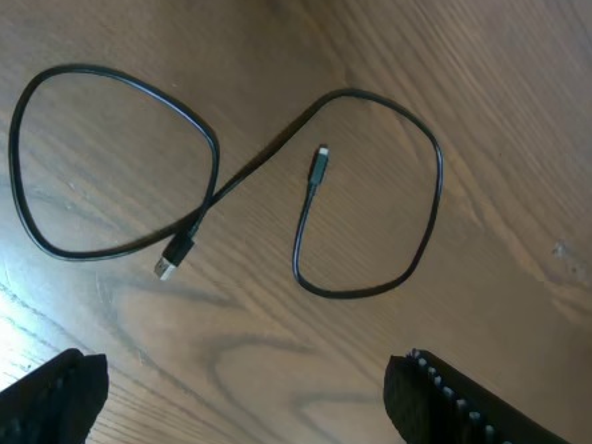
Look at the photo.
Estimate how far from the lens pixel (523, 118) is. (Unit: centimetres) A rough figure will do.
The camera is 42 centimetres from pixel (523, 118).
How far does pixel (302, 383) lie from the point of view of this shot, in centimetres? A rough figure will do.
37 centimetres, roughly.
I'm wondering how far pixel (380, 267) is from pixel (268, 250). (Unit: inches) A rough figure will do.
Somewhere around 4 inches.
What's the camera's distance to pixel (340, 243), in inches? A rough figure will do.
Roughly 14 inches.
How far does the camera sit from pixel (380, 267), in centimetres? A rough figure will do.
Maybe 38 centimetres.
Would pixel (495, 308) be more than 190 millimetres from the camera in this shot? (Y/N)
Y
